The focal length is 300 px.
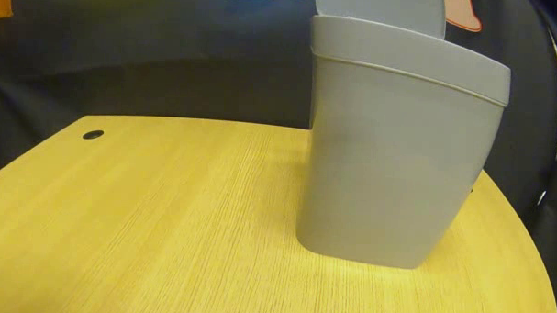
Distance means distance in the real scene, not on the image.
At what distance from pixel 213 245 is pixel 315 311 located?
14.4 cm

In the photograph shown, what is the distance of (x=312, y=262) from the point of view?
316 millimetres

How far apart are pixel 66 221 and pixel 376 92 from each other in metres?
0.404

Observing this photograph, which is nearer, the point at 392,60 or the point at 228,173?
the point at 392,60

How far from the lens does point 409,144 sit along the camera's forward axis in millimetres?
251

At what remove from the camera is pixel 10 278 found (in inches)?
7.74

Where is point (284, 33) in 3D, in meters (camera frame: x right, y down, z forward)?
(0.034, -0.297, 0.579)

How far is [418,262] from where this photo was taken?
318 millimetres

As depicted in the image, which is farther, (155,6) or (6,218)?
(155,6)

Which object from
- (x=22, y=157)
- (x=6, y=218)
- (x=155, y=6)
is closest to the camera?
(x=6, y=218)

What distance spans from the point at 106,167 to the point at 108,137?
0.149m

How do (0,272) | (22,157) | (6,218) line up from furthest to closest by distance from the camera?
(22,157) > (6,218) > (0,272)

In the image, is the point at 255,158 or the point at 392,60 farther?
the point at 255,158

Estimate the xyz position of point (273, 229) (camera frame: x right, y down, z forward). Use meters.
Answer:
(-0.004, 0.103, 0.356)

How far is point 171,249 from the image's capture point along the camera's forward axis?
29.8 centimetres

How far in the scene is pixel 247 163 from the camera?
1.650 feet

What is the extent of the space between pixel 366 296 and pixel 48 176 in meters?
0.541

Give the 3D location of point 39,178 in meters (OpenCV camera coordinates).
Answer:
(-0.417, 0.025, 0.392)

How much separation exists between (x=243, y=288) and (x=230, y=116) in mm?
505

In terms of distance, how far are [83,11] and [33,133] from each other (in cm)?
44.9

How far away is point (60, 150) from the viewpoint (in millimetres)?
493

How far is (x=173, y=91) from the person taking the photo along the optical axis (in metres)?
0.661

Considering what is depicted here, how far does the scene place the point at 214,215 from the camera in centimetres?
36.6
